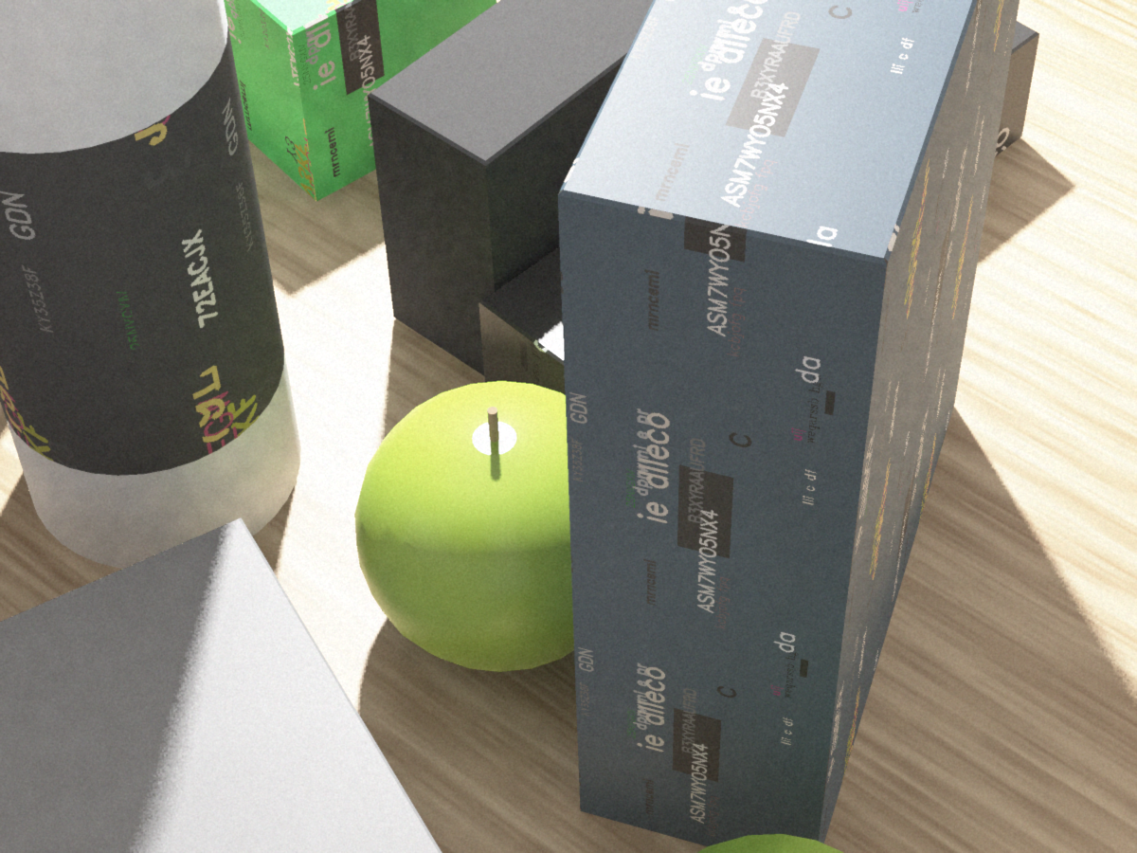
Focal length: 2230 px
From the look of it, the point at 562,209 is 39.6 cm from the camera.
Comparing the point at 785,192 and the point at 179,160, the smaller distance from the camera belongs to the point at 785,192.
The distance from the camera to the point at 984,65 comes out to 47.5 cm.
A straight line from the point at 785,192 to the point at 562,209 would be 3.9 cm long.
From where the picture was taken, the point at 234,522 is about 54.1 cm away.
